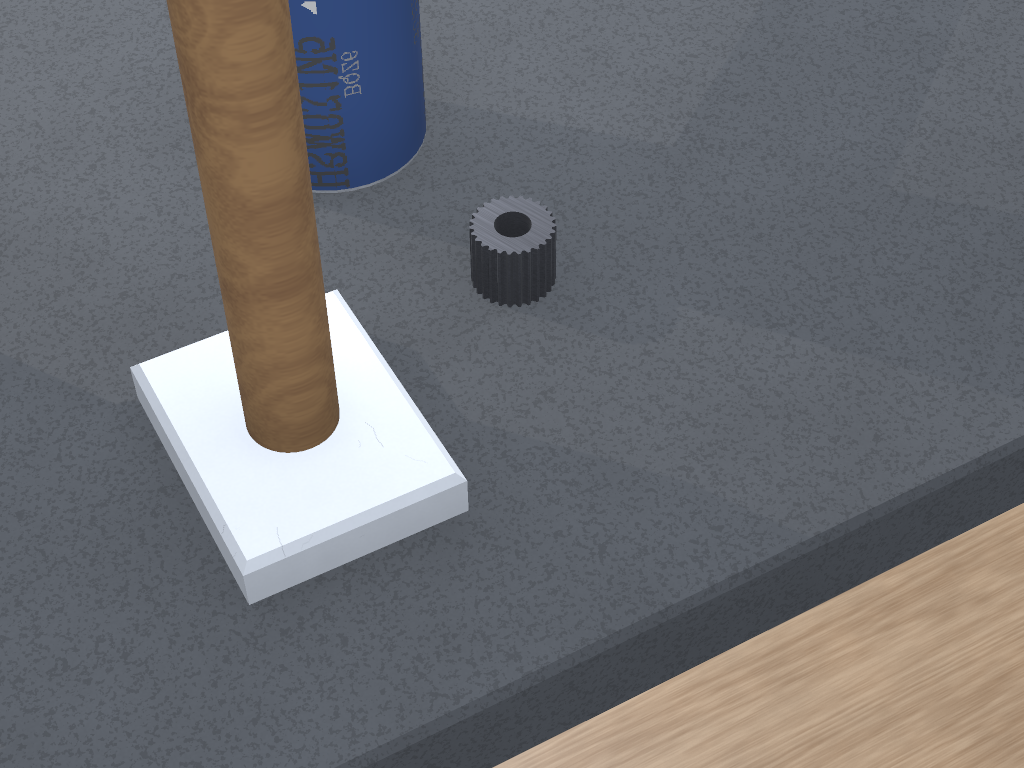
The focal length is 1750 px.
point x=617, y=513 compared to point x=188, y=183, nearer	point x=617, y=513
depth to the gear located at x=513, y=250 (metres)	0.443
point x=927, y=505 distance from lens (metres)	0.420
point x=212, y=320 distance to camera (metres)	0.454
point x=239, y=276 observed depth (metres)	0.363
